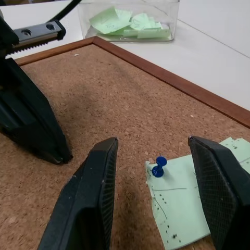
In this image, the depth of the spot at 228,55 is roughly 0.270 meters.
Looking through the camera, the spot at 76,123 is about 0.165 meters away.
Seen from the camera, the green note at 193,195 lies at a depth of 0.115 meters.
